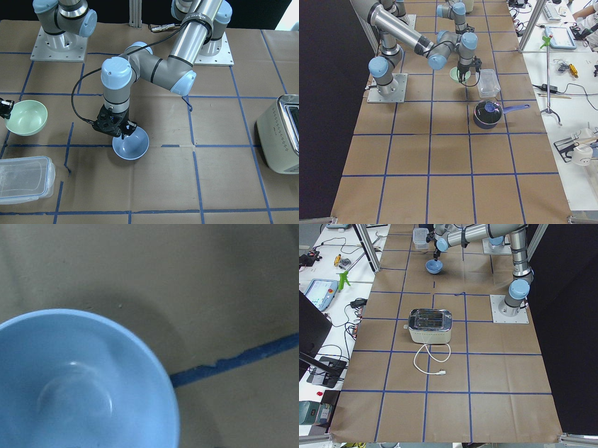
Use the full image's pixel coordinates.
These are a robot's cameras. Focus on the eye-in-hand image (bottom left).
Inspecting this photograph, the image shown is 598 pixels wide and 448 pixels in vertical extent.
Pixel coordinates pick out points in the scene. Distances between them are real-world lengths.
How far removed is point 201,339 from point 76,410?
106 mm

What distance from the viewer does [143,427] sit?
8.75 inches

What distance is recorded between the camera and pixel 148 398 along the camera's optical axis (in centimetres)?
22.0

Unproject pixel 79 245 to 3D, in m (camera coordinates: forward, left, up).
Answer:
(0.243, 0.052, 0.067)

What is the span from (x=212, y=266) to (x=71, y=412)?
5.90 inches

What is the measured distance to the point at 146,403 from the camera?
0.726ft

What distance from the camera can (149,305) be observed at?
24.6 cm

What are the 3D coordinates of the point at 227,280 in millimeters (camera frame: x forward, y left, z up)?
(251, -58, 42)

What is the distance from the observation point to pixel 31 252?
0.787 ft

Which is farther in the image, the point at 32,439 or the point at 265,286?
the point at 265,286

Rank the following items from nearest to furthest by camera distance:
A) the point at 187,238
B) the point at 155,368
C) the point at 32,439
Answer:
the point at 155,368 → the point at 32,439 → the point at 187,238

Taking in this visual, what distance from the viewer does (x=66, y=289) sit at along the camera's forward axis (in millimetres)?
242

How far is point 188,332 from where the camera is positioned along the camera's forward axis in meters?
0.249

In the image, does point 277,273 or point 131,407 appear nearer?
point 131,407

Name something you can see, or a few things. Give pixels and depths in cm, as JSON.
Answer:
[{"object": "bowl", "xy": [58, 406], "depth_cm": 23.3}]

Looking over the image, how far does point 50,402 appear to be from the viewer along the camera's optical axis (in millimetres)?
233

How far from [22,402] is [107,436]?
0.213 ft

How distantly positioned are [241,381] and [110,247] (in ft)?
0.461
